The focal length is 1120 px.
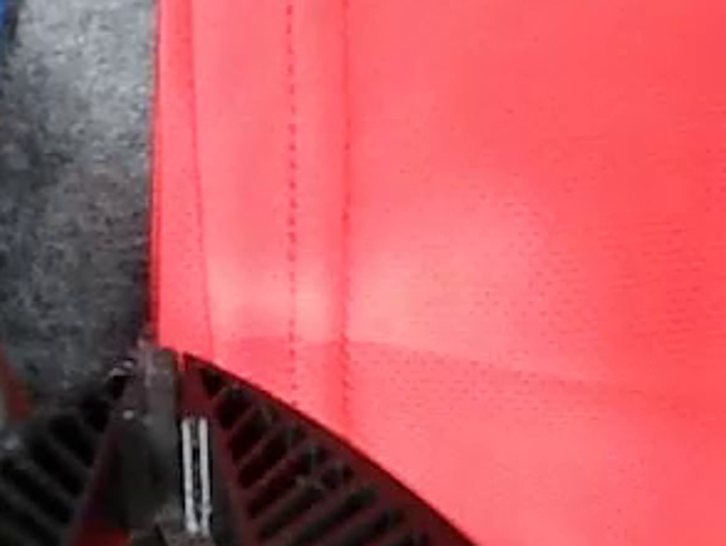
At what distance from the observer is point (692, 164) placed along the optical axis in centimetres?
14.7

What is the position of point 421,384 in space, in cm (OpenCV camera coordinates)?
(0.8, 1.5, 15.4)

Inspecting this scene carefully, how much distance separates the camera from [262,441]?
10.7cm

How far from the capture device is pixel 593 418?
161mm

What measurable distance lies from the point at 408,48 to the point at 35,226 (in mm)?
52

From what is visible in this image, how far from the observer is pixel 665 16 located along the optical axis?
0.14m

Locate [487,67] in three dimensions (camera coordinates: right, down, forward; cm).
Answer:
(1.5, -2.4, 13.5)

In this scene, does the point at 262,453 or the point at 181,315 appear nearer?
the point at 262,453

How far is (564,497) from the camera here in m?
0.17

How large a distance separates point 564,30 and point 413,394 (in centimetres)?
5.2

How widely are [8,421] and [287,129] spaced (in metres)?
0.05

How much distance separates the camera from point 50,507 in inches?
3.82

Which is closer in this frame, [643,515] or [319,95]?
[319,95]

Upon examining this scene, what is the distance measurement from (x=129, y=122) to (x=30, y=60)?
0.55 inches

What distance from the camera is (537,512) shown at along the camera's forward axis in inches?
6.67

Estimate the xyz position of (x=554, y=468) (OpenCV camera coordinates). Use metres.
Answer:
(0.026, 0.027, 0.165)

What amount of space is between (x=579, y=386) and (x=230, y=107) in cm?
6.4

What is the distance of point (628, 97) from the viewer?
14.1 centimetres

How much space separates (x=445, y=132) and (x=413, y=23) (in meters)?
0.01

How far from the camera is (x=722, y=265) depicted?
15.5 cm

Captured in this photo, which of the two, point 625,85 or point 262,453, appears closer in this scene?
point 262,453
